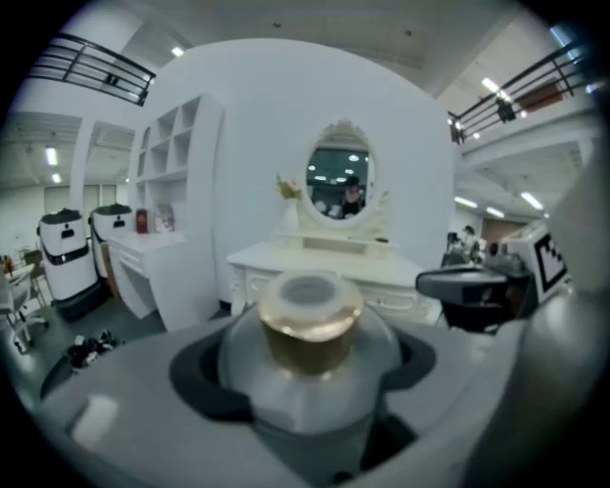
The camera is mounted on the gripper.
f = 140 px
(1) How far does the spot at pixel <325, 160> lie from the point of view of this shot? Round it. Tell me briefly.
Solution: Maybe 0.84 m.
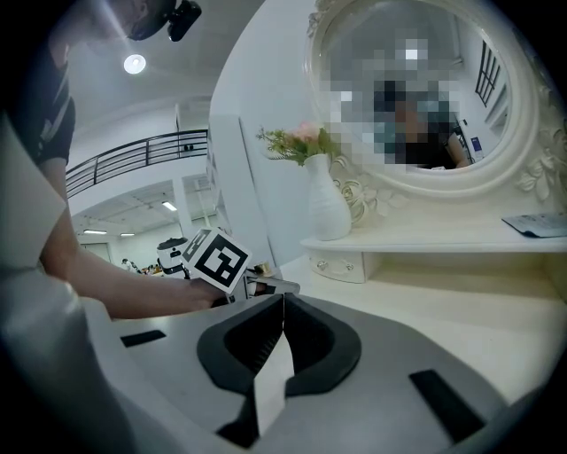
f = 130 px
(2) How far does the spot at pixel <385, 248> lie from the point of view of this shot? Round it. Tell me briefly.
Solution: Maybe 0.18 m.
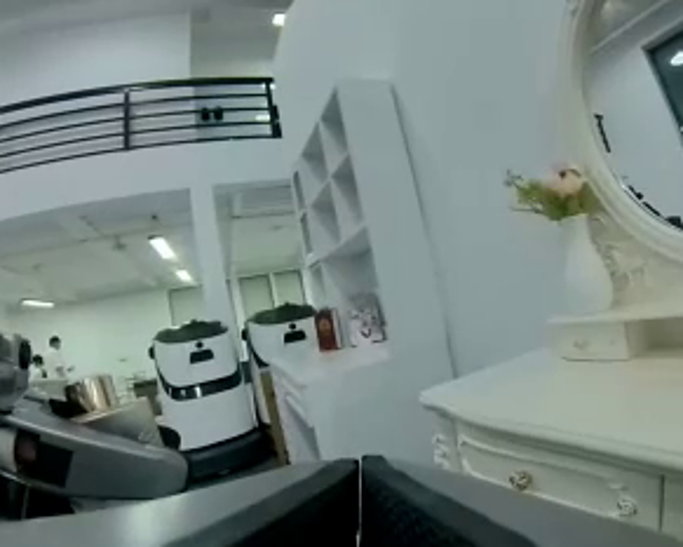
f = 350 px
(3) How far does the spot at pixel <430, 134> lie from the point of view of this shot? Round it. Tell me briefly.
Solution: Maybe 1.23 m.
